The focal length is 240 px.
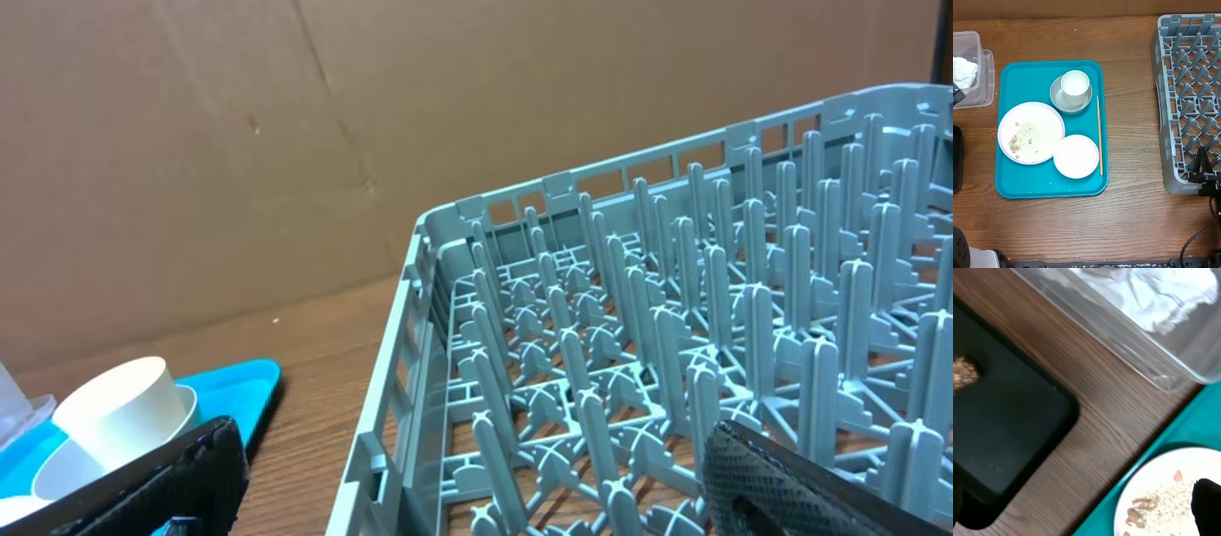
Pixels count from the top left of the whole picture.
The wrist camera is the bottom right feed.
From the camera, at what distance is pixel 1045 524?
30.2 cm

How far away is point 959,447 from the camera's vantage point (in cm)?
29.1

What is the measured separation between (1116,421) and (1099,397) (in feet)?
0.121

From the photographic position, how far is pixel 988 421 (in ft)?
0.959

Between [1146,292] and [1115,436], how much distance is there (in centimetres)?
17.6

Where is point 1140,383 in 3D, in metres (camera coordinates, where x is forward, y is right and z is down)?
(0.305, 0.066, -0.024)

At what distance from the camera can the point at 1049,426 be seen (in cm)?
29.8

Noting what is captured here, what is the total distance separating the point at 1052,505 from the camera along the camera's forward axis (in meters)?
0.302

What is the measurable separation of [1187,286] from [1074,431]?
219 millimetres

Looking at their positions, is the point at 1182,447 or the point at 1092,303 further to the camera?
the point at 1182,447

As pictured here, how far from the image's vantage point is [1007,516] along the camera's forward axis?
0.980 ft

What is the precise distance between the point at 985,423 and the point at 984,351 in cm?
8.7

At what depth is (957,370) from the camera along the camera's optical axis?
0.267 m

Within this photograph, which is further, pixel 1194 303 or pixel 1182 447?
pixel 1182 447

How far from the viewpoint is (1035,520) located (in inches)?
11.87

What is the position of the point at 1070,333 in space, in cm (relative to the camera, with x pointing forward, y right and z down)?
(29.7, -2.1, -8.5)

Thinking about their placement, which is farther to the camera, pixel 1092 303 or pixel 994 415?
pixel 994 415
